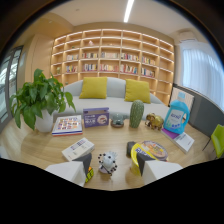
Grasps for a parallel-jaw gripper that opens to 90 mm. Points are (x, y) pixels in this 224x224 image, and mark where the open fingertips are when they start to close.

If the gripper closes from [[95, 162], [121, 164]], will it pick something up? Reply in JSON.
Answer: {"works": true}

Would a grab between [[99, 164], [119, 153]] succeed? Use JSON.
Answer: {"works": true}

